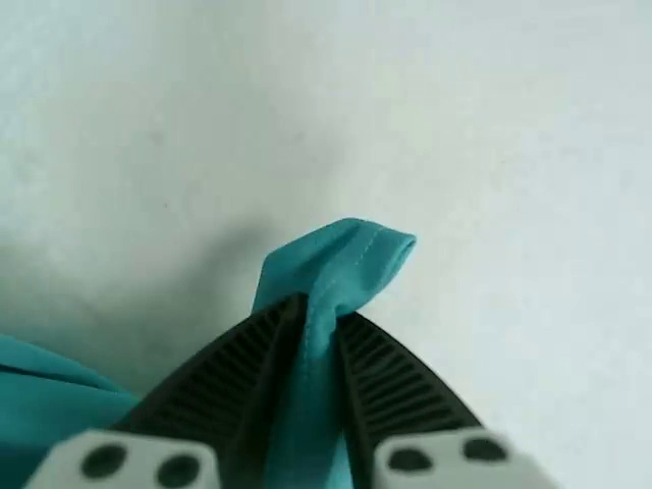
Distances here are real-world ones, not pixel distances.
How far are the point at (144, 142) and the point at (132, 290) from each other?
The estimated distance from the point at (132, 290) to the point at (144, 142) is 53 mm.
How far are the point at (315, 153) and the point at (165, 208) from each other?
The estimated distance from the point at (165, 208) to the point at (315, 153) is 57 mm.
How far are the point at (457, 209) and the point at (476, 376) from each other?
The estimated distance from the point at (476, 376) to the point at (457, 209) is 62 mm.
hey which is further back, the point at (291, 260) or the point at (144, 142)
Between the point at (291, 260) and the point at (144, 142), the object deeper in the scene is the point at (144, 142).
